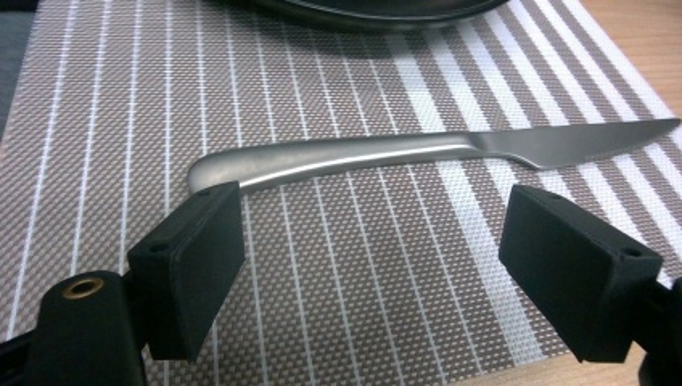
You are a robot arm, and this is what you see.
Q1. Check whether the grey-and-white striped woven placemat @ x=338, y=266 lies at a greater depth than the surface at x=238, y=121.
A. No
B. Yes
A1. A. No

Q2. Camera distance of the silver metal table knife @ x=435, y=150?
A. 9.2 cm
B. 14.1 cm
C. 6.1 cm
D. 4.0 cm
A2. B. 14.1 cm

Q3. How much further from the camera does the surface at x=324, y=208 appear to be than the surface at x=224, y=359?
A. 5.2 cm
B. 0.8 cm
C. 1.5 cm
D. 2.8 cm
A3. D. 2.8 cm

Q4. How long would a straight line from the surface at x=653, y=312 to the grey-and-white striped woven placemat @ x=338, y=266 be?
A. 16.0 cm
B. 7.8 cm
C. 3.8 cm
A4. B. 7.8 cm

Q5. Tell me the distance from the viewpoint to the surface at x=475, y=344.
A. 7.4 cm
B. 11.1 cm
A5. B. 11.1 cm

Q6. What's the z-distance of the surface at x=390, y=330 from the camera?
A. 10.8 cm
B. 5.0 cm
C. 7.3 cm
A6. A. 10.8 cm

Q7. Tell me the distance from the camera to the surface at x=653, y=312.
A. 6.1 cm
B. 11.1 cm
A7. A. 6.1 cm

